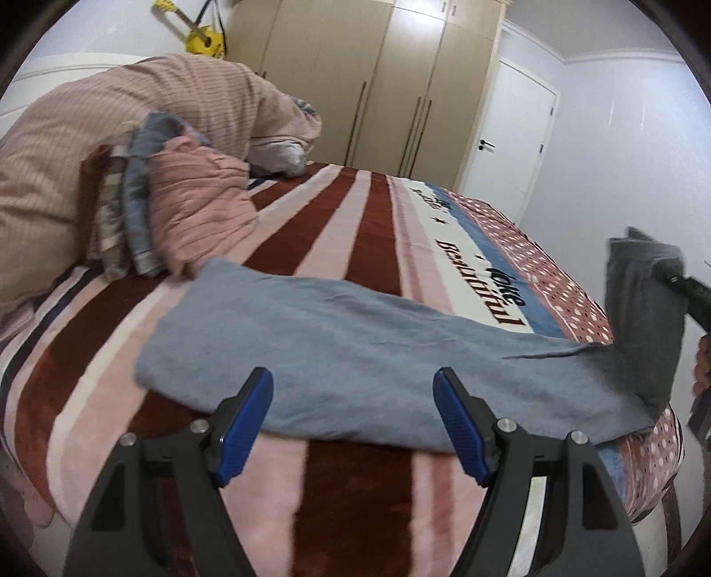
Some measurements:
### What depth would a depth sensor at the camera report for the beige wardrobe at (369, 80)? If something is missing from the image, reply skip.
150.6 cm

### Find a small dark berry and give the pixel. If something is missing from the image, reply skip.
skip

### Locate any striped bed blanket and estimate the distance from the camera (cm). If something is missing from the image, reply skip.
(338, 222), 53.7 cm

